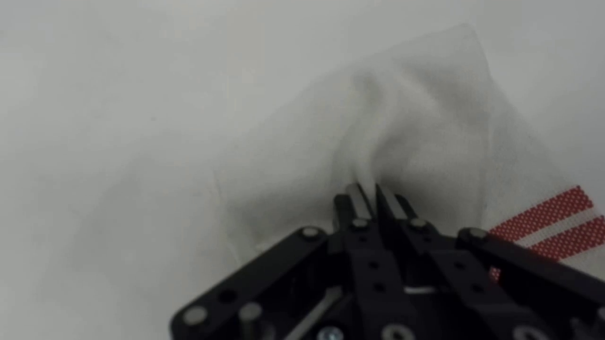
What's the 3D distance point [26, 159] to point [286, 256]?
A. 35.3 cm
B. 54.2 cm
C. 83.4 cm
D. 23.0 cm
D. 23.0 cm
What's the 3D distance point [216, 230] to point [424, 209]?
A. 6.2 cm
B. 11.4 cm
B. 11.4 cm
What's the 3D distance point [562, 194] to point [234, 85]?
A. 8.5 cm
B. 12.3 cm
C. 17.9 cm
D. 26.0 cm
C. 17.9 cm
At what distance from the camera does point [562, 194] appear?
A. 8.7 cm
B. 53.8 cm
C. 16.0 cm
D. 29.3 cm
C. 16.0 cm
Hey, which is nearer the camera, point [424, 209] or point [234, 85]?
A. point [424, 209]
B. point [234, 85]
A. point [424, 209]
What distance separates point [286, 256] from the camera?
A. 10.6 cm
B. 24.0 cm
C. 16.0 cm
A. 10.6 cm
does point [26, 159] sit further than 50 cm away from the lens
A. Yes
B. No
B. No
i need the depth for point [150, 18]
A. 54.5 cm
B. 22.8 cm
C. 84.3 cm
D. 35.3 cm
B. 22.8 cm
